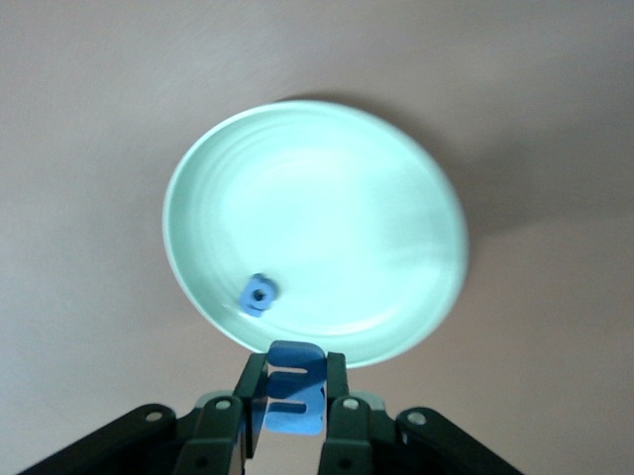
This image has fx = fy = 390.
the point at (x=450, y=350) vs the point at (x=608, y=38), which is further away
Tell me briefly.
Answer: The point at (x=450, y=350) is more distant.
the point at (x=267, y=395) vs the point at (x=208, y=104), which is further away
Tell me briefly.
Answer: The point at (x=208, y=104) is more distant.
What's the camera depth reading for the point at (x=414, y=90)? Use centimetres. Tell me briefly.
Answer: Somewhere near 21.9 cm.
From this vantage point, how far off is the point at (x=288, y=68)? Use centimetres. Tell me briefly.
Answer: 22.5 cm.
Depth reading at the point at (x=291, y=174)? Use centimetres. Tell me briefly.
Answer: Depth: 25.0 cm.
